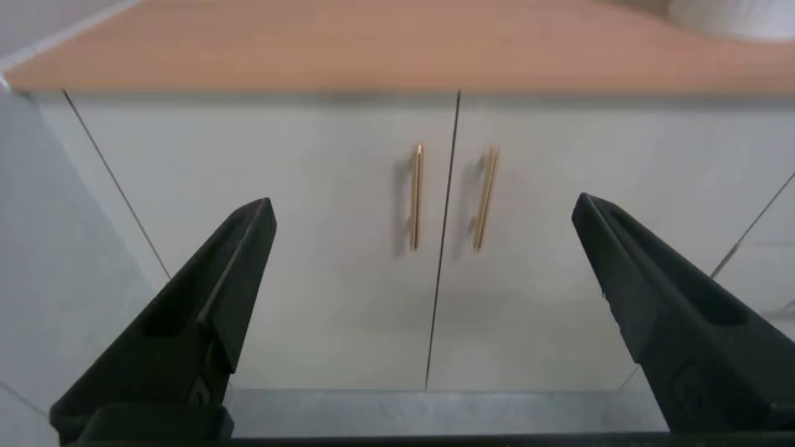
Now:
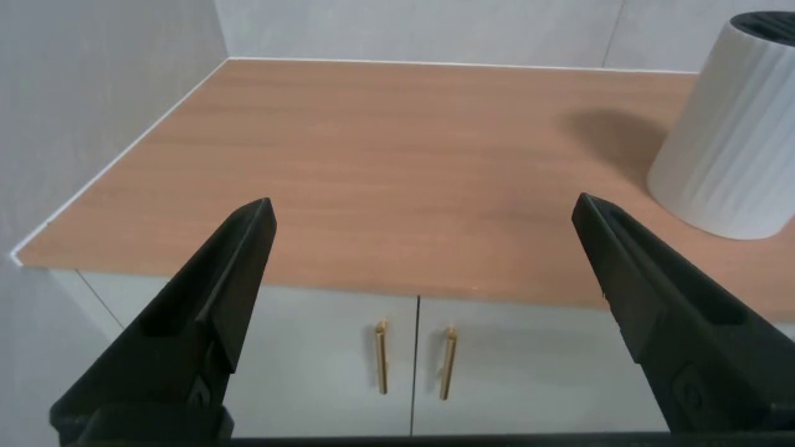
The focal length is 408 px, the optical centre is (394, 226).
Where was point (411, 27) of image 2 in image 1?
out of view
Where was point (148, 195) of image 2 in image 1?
[144, 36]
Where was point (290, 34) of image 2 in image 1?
out of view
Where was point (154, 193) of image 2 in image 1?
[151, 35]
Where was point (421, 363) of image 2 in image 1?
[453, 214]
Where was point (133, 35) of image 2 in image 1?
out of view
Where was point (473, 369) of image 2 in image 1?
[507, 219]
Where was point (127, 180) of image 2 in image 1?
[116, 30]
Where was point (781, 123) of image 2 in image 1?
out of view
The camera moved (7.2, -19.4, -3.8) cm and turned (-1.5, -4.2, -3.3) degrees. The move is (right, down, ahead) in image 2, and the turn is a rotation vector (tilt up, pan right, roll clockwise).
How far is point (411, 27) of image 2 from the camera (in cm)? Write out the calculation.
Match in image 1: out of view, so can't triangulate
Depth ≈ 77.5 cm
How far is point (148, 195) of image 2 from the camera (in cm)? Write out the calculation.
Match in image 1: (144, 36)
Lens distortion: small
Corrected for the turn = (144, 36) rotated by (1.5, 4.2, 3.3) degrees = (192, 18)
Parallax in y = 18 - 195 = -177 px
Pixels from centre = 18 - 226 = -208 px
Depth = (focal length * move down - pixels from centre * move ahead) / parallax = (408 * (-19.4) - (-208) * (-3.8)) / (-177) = (-7915.2 - 790.4) / (-177) = -8705.6 / (-177) = 49.2 cm
